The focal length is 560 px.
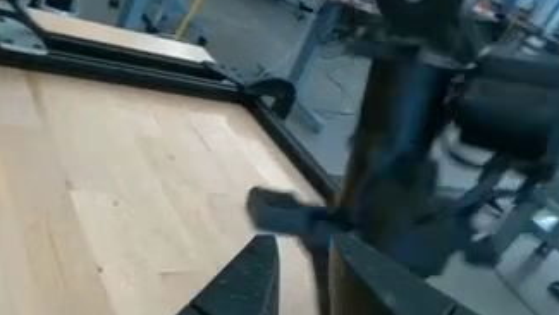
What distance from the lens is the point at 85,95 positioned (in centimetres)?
60.4

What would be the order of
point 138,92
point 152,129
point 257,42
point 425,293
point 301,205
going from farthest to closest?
1. point 257,42
2. point 138,92
3. point 152,129
4. point 301,205
5. point 425,293

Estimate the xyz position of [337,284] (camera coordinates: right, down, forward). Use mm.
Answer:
(10, 22, 96)

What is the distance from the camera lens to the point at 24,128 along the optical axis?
501 mm

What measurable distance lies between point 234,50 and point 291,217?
3215 mm

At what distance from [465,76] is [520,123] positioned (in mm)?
46

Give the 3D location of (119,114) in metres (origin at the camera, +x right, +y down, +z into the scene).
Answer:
(-0.177, -0.047, 0.604)

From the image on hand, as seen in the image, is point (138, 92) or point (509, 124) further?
point (138, 92)

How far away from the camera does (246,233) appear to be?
52.1 centimetres

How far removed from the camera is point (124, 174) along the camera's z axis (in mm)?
514

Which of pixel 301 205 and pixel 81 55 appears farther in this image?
pixel 81 55

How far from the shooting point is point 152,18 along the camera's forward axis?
3.295 metres

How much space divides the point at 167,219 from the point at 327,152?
2527 millimetres

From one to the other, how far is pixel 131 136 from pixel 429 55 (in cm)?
33.4

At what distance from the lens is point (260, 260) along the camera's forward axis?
91 mm

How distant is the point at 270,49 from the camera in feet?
12.687

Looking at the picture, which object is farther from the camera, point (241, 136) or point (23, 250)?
point (241, 136)

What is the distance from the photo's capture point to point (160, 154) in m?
0.573

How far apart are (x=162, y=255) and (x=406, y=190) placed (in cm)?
20.1

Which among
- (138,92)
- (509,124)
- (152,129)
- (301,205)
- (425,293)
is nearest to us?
(425,293)

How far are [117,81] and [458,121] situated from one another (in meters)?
0.433

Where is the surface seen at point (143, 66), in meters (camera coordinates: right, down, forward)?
(-0.177, -0.118, 0.713)

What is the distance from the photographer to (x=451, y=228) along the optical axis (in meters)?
0.340
